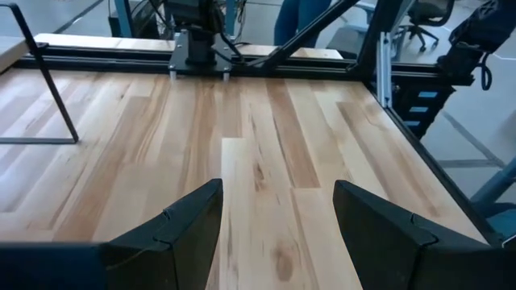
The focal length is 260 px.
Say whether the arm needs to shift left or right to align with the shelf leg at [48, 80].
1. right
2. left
2
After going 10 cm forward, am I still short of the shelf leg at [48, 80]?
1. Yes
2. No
1
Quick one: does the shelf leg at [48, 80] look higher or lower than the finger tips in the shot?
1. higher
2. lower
1
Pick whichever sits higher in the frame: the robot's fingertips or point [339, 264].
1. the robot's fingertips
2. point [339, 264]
1
